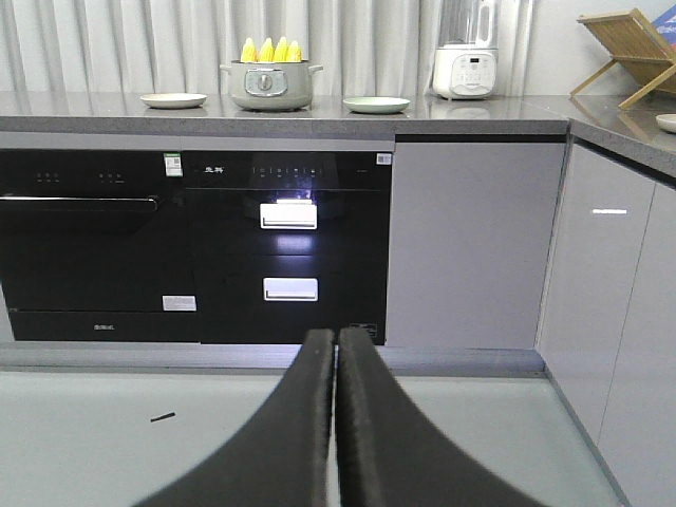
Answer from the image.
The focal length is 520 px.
<question>Is it the case that the spot at pixel (59, 183) lies farther from the camera than the spot at pixel (400, 22)?</question>
<answer>No</answer>
<question>I'd like the distance from the camera to the spot at pixel (59, 81). Roughly is fine. Don't use digits.</question>
<answer>Two hundred six centimetres</answer>
<question>Can you tell me whether the spot at pixel (380, 427) or the spot at pixel (320, 260) is closer to the camera?</question>
<answer>The spot at pixel (380, 427)</answer>
<question>Could you estimate how far the spot at pixel (207, 180) is from the camera? Roughly is fine. Don't use digits.</question>
<answer>One hundred forty-nine centimetres</answer>
<question>distance from camera to the spot at pixel (129, 124)? Roughly is fine. Don't use digits.</question>
<answer>One hundred forty-three centimetres</answer>
